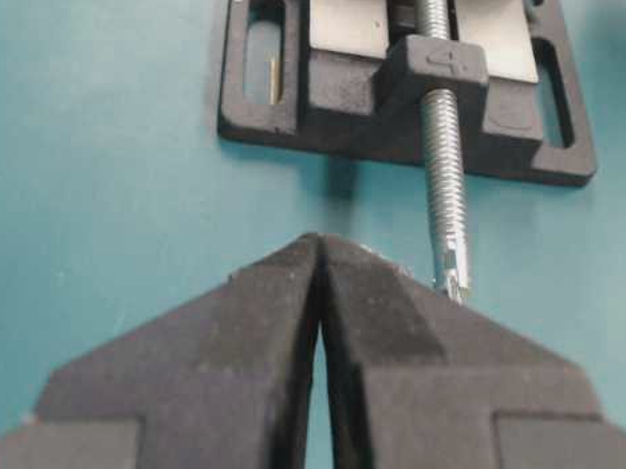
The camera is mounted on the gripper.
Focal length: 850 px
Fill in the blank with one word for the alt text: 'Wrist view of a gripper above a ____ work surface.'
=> Blue
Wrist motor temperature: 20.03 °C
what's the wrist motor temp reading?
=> 20.03 °C
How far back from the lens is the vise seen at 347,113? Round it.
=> 34 cm.
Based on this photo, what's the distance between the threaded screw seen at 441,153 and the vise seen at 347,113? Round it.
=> 5 cm.
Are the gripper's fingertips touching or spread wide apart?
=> Touching, or very nearly
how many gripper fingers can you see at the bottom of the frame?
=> Two
